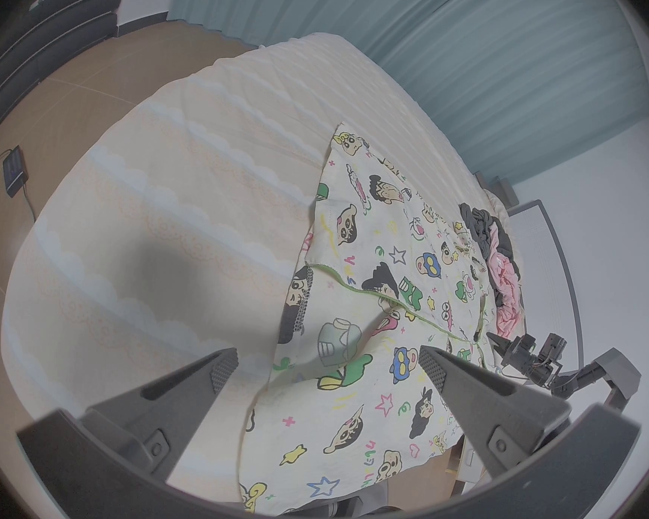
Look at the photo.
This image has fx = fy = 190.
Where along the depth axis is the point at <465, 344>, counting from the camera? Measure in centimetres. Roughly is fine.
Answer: The point at <465, 344> sits about 29 cm away.
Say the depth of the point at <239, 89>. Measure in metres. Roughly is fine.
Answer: 0.18 m, roughly.
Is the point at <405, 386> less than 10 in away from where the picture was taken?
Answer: Yes
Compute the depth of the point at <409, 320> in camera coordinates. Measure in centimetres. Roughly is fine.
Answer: Roughly 21 cm from the viewpoint.
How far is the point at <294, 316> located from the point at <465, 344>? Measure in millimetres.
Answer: ~333 mm
